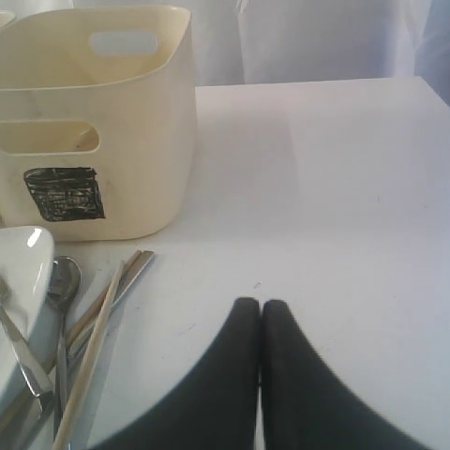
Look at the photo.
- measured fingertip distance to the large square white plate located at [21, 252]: 29.5 cm
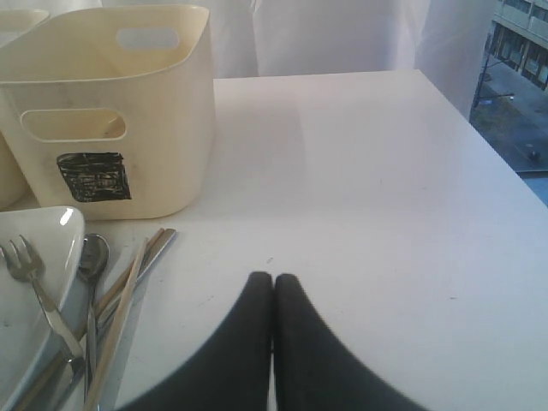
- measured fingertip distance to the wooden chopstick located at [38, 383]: 21.8 cm
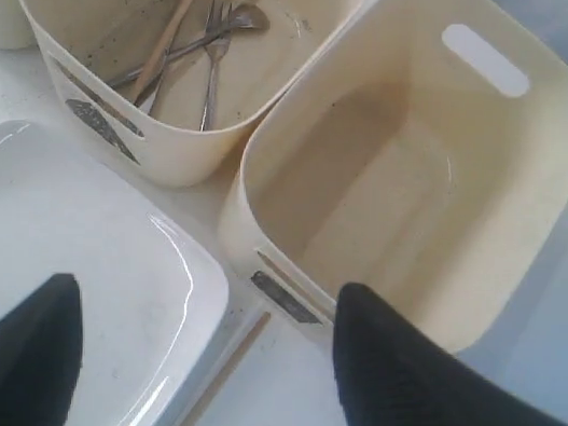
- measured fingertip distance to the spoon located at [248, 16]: 43.9 cm
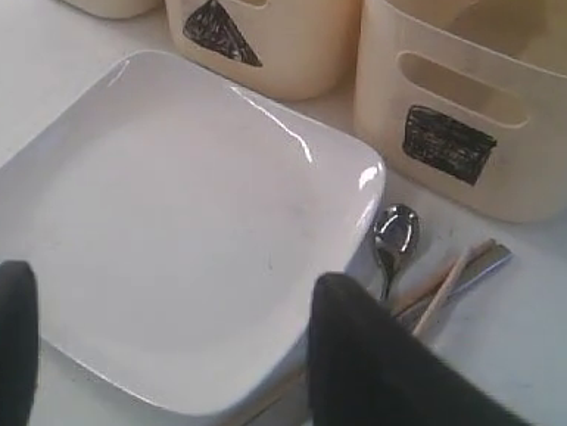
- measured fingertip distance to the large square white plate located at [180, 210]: 37.6 cm
